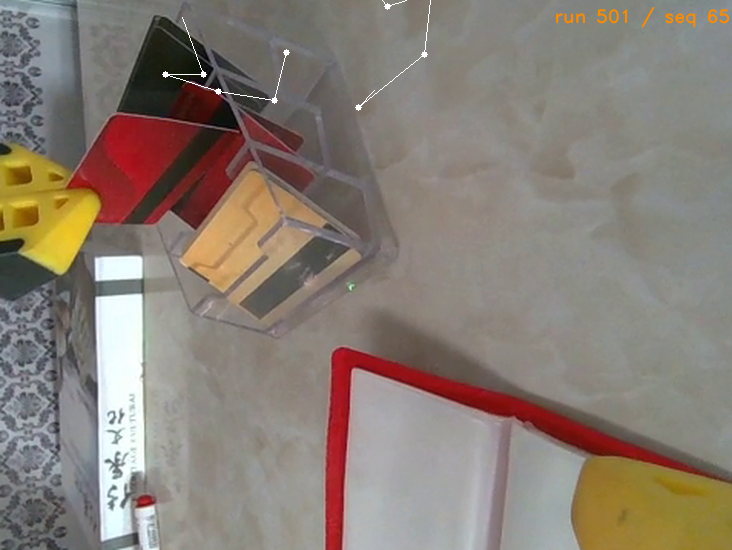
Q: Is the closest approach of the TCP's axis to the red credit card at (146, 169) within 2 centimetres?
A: no
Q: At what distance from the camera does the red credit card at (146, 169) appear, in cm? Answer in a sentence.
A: That's 25 centimetres.
